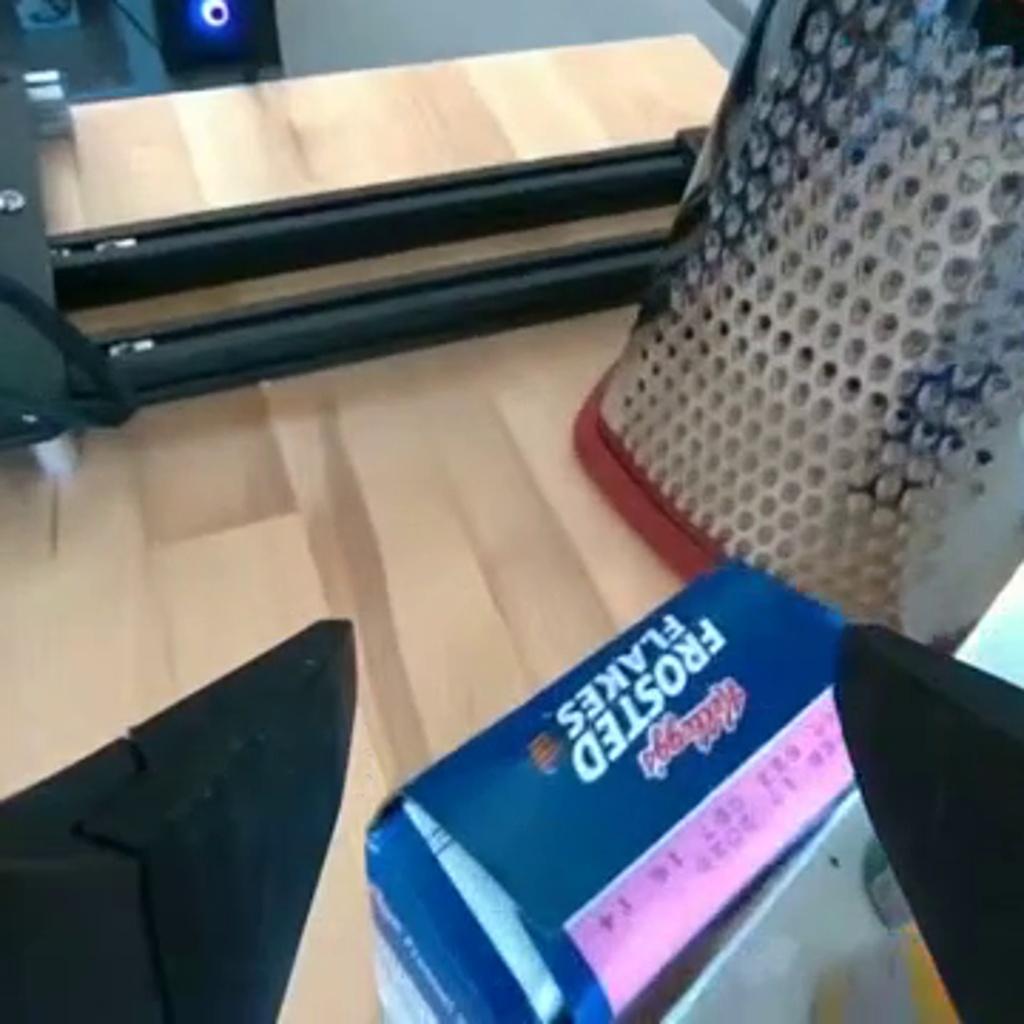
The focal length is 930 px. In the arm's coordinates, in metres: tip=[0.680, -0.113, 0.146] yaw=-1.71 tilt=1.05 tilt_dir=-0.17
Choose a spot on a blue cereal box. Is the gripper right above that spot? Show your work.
Blue cereal box: pixel (564, 851)
Where the gripper would land: (583, 756)
Gap right in the picture ≈ -0.003 m
Gap up in the picture ≈ -0.014 m
Picture right, in the arm's axes = (cos(yaw), sin(yaw)) = (cos(-1.71), sin(-1.71)) = (-0.139, -0.990)
Picture up, in the arm's axes = (-sin(yaw), cos(yaw)) = (0.990, -0.139)
Move = gap right × picture right + gap up × picture up = -0.003 × (-0.139, -0.990) + (-0.014) × (0.990, -0.139) = (-0.013, 0.005) m
Goal = tip + move = (0.680, -0.113) + (-0.013, 0.005) = (0.667, -0.108) m
Length of the move = √((-0.013)² + 0.005²) = 0.014 m
Lined up (within 0.02 m)? 0.014 < 0.02, so yes
